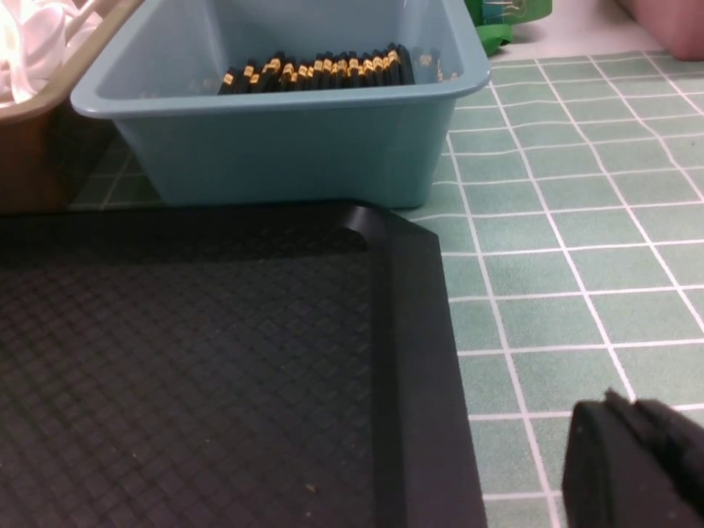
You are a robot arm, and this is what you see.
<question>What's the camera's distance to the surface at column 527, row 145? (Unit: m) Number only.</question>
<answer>0.473</answer>
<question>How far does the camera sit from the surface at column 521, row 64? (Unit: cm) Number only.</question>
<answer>59.3</answer>
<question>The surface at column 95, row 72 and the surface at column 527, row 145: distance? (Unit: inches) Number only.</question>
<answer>11.2</answer>
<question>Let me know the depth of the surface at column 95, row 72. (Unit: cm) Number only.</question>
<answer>38.7</answer>
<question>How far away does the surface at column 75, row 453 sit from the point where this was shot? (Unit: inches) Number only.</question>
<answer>10.9</answer>
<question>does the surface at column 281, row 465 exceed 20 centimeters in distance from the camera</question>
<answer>yes</answer>
